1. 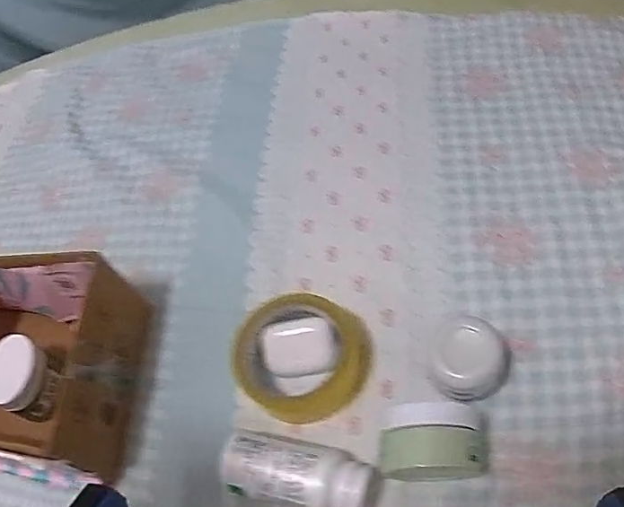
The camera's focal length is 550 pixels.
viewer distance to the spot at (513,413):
35.4cm
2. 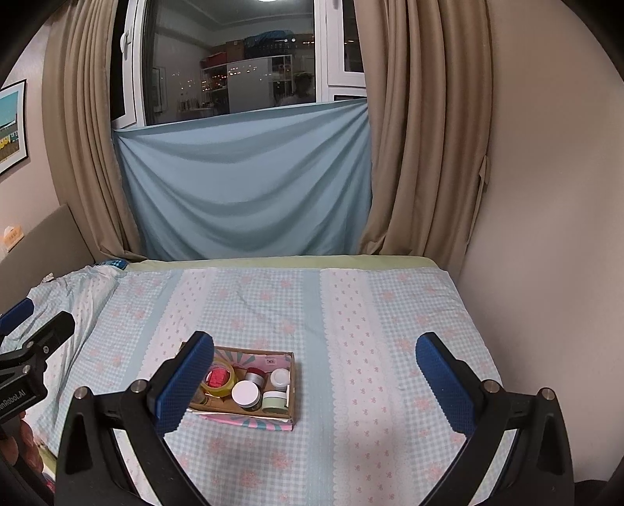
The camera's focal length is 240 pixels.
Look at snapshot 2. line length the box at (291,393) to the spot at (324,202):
80.2cm
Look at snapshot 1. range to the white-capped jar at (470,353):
35.0cm
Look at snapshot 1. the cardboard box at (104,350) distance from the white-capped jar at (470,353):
27.2cm
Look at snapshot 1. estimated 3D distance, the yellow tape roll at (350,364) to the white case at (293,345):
4.9cm
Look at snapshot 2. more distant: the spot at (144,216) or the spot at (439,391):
the spot at (144,216)
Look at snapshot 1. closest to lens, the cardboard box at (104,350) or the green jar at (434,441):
the green jar
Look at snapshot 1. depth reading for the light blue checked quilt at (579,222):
42.1cm
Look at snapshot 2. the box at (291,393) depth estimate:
44.7cm
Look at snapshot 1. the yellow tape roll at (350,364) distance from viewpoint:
38.1cm
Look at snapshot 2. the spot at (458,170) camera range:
78.2cm
